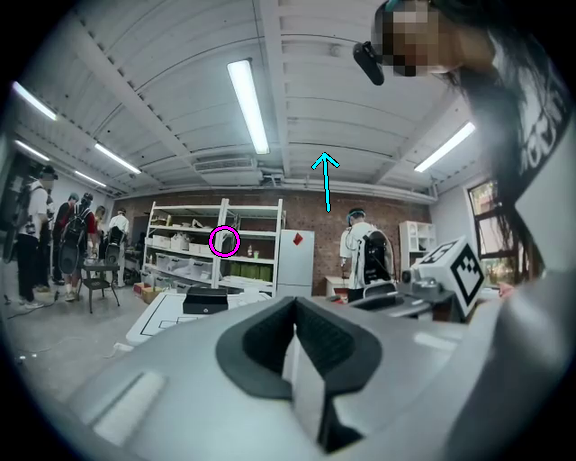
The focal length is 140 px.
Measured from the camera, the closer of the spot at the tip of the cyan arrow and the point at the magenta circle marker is the spot at the tip of the cyan arrow.
